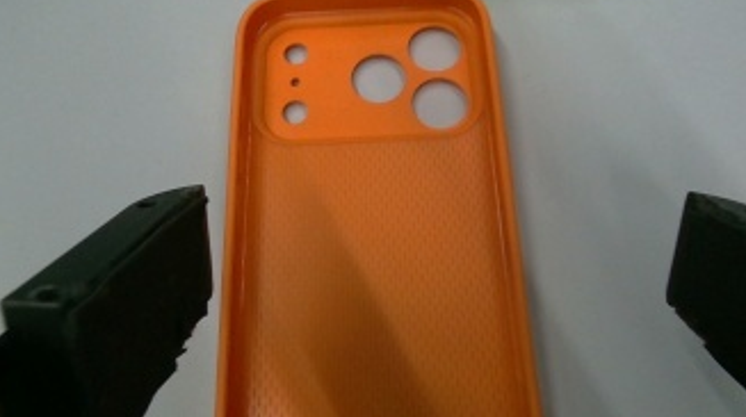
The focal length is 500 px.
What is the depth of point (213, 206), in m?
0.14
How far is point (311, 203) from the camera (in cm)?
14.0
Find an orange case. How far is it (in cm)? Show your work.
Pixel: (375, 340)
Edge pixels: (229, 213), (515, 211)
Span in the image = √((515 − 229)² + (213 − 211)²) = 286 px
Actual span ≈ 7.7 cm
Distance from the camera = focal length × actual span ÷ span in the image = 500 × 7.7 ÷ 286 = 13.5 cm
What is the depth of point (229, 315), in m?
0.13
